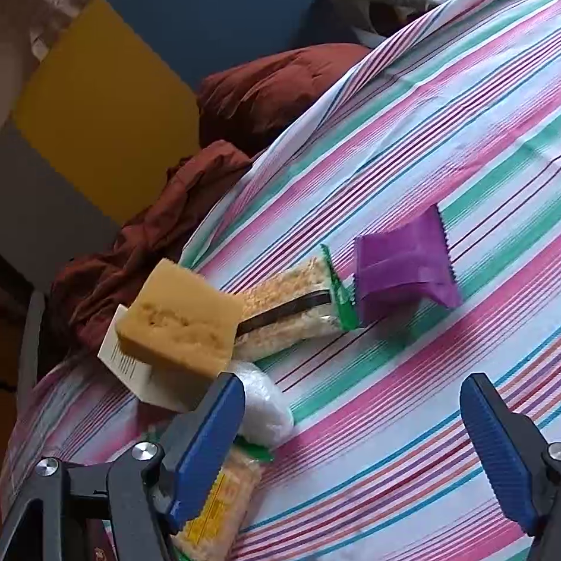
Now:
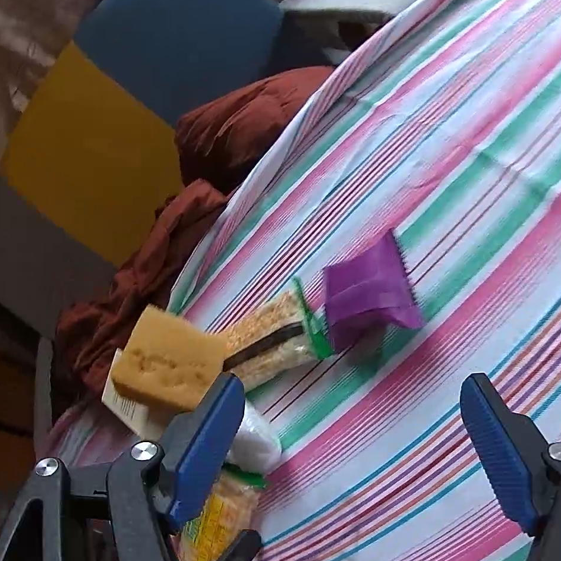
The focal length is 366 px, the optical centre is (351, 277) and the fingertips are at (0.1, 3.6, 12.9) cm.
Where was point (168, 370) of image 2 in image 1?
[180, 328]
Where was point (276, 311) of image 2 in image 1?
[301, 277]
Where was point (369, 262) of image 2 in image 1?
[407, 236]
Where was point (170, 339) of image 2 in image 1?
[184, 295]
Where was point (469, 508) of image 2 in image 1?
[488, 498]
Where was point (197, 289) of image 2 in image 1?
[212, 248]
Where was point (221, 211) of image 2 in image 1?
[243, 173]
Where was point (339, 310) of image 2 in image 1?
[371, 282]
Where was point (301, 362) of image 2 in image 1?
[324, 332]
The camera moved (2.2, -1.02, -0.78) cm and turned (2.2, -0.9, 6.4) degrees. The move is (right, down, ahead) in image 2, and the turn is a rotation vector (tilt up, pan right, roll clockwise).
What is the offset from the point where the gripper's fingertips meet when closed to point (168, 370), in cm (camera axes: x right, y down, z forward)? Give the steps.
Same point in image 1: (180, 328)
Lens distortion: too large to triangulate
Depth by eye ≈ 20.1 cm
Right of the camera ≈ -11.3 cm
Down from the camera ≈ 5.8 cm
Offset = (right, down, depth) - fingertips = (-11.3, 5.8, 20.1) - (0.1, 3.6, 12.9) = (-11.4, 2.2, 7.2) cm
Between the fingers? no
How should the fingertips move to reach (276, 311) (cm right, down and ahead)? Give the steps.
Same point in image 1: (301, 277)
Lens distortion: small
Corrected for the turn = (301, 277) rotated by (-2.2, 0.9, -6.4) degrees = (308, 296)
Shift in x = 308 - 276 = 32 px
Pixels from centre = 308 - 351 = -43 px
Depth = (focal length · move right - pixels from centre · move ahead) / shift = (366 · 2.2 - (-43) · (-0.78)) / 32 = (805.2 - 33.54) / 32 = 771.66 / 32 = 24.1 cm
Right of the camera = (x - centre x) · depth / focal length = (276 - 351) · 24.1 / 366 = -4.9 cm
Down from the camera = (y - centre y) · depth / focal length = (311 - 277) · 24.1 / 366 = 2.2 cm
Offset = (right, down, depth) - fingertips = (-4.9, 2.2, 24.1) - (0.1, 3.6, 12.9) = (-5.0, -1.4, 11.2) cm
Between the fingers? no
